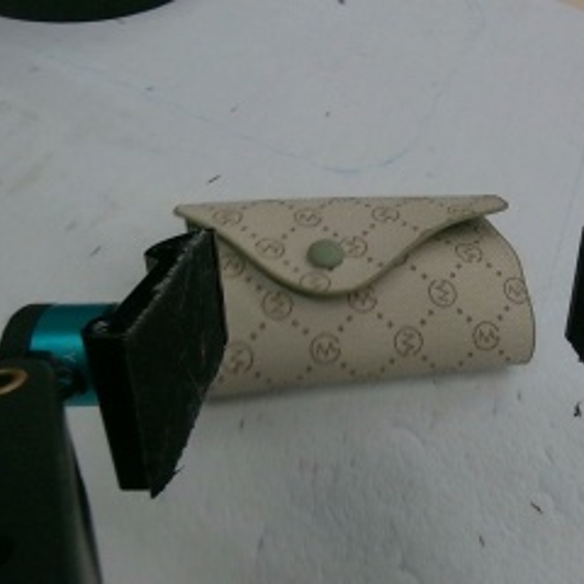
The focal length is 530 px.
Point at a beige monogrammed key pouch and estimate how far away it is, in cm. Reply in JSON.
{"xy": [375, 288], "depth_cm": 15.3}
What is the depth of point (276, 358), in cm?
14.6
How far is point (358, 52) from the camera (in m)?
0.259
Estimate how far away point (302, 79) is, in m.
0.242
